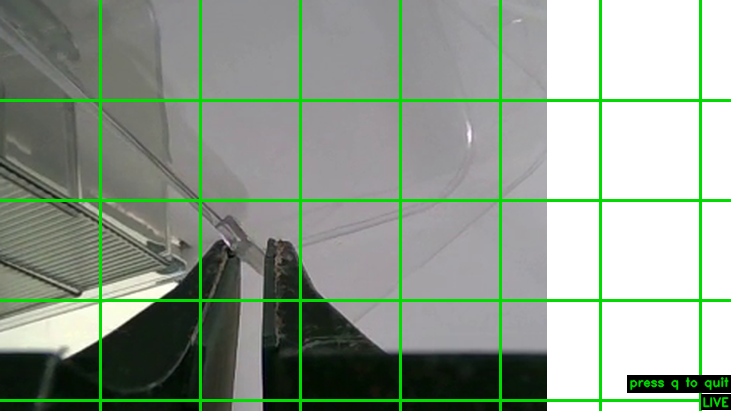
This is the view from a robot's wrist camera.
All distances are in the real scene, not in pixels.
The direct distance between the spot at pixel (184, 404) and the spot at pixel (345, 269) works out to 73.0 cm.
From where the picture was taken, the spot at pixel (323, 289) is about 77.3 cm away.
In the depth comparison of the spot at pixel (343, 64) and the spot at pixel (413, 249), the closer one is the spot at pixel (343, 64).
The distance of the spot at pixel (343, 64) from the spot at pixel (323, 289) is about 34.8 cm.
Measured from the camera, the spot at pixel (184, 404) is 6.6 cm away.
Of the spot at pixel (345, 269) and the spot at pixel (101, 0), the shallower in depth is the spot at pixel (101, 0).
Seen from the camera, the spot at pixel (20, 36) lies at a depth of 39.3 cm.
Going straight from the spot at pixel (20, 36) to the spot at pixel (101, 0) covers 5.8 cm.
